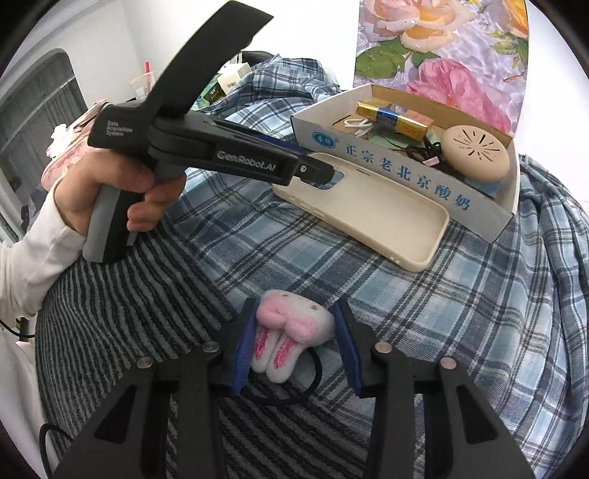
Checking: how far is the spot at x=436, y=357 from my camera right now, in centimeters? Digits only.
10.0
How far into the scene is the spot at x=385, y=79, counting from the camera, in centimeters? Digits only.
28.1
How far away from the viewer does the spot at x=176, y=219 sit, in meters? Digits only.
0.199
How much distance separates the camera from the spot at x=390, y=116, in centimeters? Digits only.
20.1
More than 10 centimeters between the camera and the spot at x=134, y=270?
Yes
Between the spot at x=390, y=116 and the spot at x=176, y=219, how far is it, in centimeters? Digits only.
24.7
